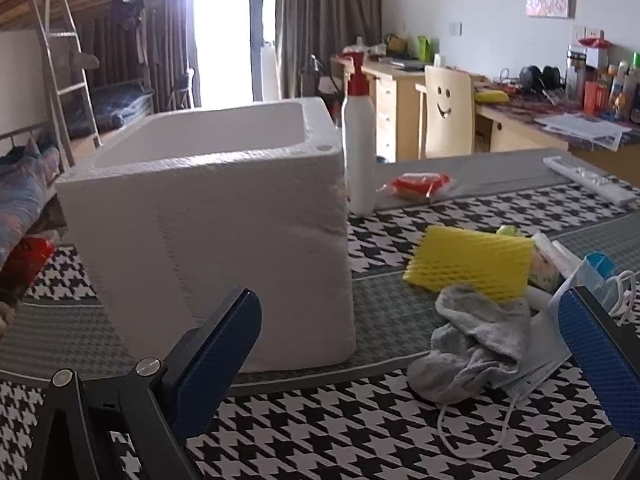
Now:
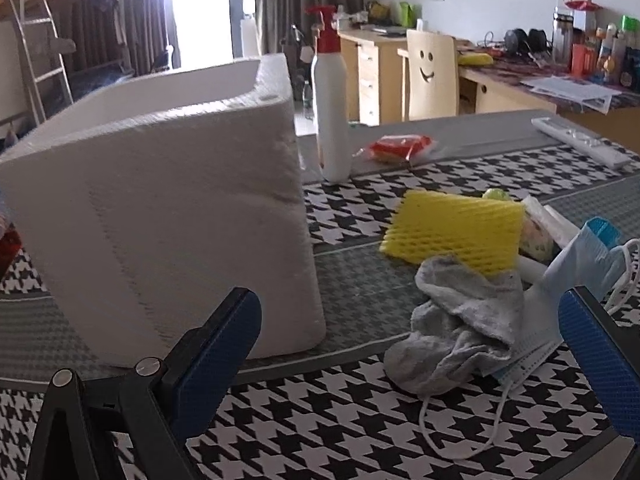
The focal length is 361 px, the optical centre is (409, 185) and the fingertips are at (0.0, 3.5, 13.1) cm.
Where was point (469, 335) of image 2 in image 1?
[482, 353]
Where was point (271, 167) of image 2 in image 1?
[324, 205]
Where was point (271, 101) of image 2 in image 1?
[327, 151]
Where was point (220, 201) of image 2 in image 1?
[278, 232]
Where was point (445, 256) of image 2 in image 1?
[462, 284]
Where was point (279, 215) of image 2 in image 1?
[326, 245]
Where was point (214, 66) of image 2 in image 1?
[257, 105]
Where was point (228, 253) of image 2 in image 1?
[280, 276]
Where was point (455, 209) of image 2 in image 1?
[471, 243]
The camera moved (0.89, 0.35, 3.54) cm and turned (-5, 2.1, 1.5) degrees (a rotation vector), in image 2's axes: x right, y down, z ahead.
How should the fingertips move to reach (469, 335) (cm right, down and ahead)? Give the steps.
In image 1: (482, 353)
Lens distortion: too large to triangulate
Depth ≈ 20.2 cm
Right of the camera ≈ 3.6 cm
Down from the camera ≈ 9.1 cm
From the fingertips = (right, down, depth) − fingertips = (3.6, 9.1, 20.2) − (0.0, 3.5, 13.1) = (3.6, 5.6, 7.1) cm
If I closed now, would that point be between the fingertips? no
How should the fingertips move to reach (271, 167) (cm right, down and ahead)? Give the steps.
In image 1: (324, 205)
Lens distortion: too large to triangulate
Depth ≈ 14.8 cm
Right of the camera ≈ -6.0 cm
Down from the camera ≈ -0.8 cm
From the fingertips = (right, down, depth) − fingertips = (-6.0, -0.8, 14.8) − (0.0, 3.5, 13.1) = (-6.0, -4.3, 1.7) cm
If I closed now, would that point be between the fingertips? no
